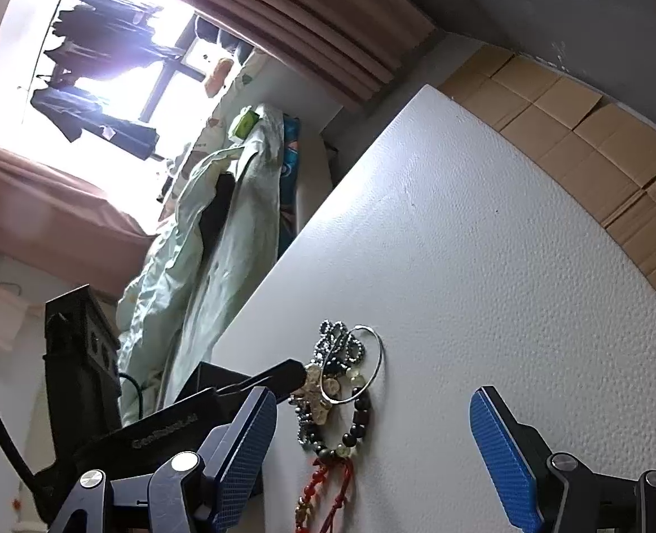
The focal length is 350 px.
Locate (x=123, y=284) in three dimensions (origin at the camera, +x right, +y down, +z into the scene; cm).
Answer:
(-146.3, 8.8, 216.7)

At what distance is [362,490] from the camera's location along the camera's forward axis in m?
0.151

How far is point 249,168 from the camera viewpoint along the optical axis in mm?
985

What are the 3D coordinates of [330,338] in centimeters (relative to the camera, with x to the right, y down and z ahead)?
(0.1, 4.9, 23.4)

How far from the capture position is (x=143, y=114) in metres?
2.378

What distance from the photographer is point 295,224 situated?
36.23 inches

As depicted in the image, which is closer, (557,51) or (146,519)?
(146,519)

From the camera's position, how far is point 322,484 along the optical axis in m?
0.179

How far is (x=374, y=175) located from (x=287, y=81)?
1.538m

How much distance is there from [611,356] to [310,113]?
1799 millimetres

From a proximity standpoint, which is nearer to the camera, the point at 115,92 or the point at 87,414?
the point at 87,414

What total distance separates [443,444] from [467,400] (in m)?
0.022

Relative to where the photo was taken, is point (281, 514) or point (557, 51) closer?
point (281, 514)

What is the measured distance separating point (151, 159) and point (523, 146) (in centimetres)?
282.8

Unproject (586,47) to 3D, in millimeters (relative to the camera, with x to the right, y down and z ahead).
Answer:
(497, -474, 453)

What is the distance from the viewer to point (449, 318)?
0.155 meters

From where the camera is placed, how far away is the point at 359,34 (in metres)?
1.281

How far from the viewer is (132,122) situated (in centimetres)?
196.3

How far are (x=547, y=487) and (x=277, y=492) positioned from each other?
0.706 ft

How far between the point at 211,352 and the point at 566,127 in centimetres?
85.3

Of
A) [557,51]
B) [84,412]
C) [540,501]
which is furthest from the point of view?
[557,51]

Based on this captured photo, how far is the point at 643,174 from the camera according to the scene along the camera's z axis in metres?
0.418

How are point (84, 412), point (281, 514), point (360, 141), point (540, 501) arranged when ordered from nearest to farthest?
1. point (540, 501)
2. point (84, 412)
3. point (281, 514)
4. point (360, 141)
